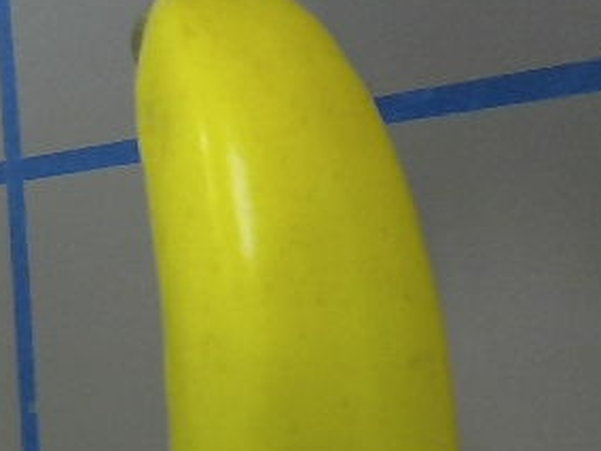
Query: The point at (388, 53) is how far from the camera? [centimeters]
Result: 34.0
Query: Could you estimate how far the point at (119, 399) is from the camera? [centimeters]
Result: 39.6
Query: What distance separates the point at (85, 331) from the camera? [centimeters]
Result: 40.5
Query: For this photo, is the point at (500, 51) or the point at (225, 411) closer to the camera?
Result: point at (225, 411)
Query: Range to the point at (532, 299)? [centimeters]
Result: 31.8
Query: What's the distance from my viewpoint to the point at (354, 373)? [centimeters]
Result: 12.0
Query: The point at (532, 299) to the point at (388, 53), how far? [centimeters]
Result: 9.6
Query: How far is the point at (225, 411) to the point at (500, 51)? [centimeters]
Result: 22.8
